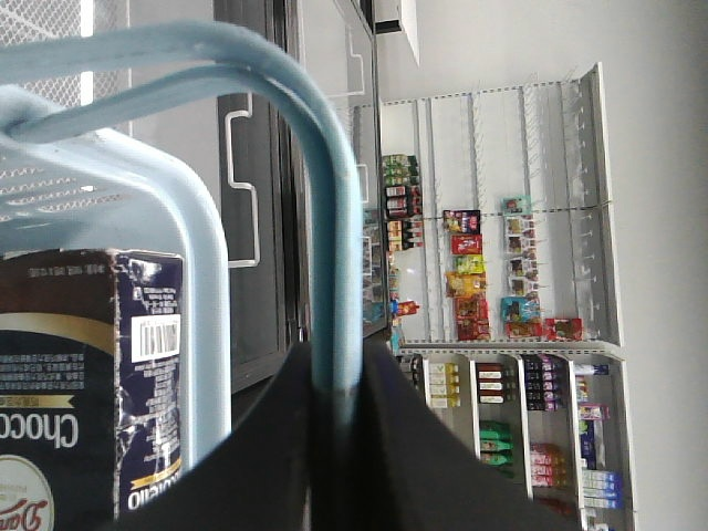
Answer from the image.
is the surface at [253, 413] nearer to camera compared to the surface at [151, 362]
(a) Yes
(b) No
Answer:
(a) Yes
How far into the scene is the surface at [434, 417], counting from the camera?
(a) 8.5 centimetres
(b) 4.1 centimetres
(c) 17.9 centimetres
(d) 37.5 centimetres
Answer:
(a) 8.5 centimetres
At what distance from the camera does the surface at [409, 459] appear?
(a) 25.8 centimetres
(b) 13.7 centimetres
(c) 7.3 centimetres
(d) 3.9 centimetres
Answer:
(c) 7.3 centimetres
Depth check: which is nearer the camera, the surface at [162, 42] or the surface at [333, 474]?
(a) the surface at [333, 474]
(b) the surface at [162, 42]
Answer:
(a) the surface at [333, 474]
